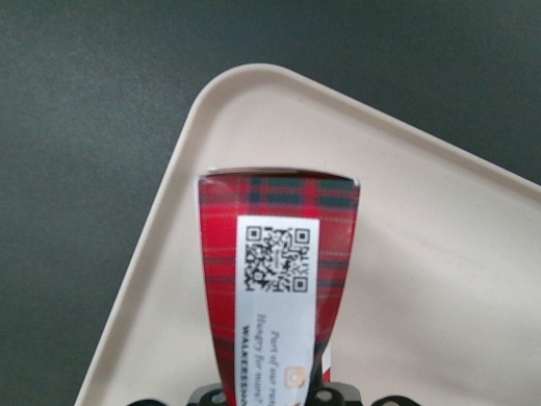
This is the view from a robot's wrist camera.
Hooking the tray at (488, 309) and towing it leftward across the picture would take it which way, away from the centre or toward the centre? Toward the centre
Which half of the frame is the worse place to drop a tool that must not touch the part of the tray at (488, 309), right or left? Right
